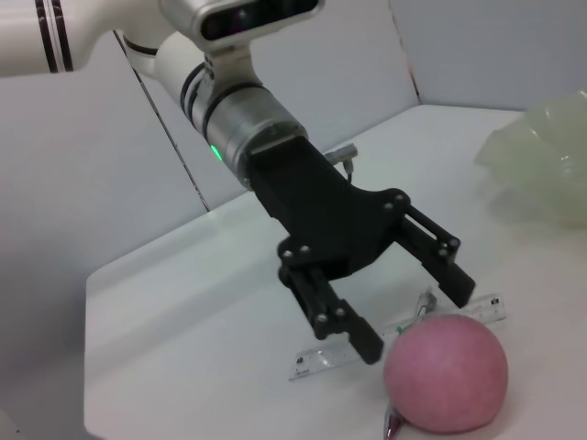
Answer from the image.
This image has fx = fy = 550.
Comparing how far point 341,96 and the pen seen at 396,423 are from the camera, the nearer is the pen seen at 396,423.
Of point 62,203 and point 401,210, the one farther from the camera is point 62,203.
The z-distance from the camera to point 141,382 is 493 mm.
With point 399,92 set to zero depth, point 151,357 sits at -412 mm.
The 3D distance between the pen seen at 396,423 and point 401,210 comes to 127 mm.
